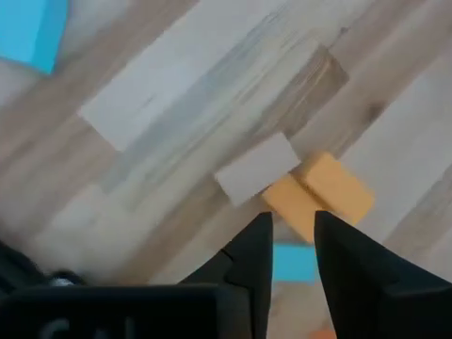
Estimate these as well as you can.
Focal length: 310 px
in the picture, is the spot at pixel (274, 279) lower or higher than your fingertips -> lower
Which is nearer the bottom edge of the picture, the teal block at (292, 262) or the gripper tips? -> the teal block at (292, 262)
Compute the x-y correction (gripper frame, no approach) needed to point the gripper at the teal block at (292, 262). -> right 1.3 centimeters, down 10.4 centimeters
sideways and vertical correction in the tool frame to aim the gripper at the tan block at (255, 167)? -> left 1.8 centimeters, down 2.0 centimeters
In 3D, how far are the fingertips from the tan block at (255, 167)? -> 12.8 centimeters
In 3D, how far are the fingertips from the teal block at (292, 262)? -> 16.0 centimeters
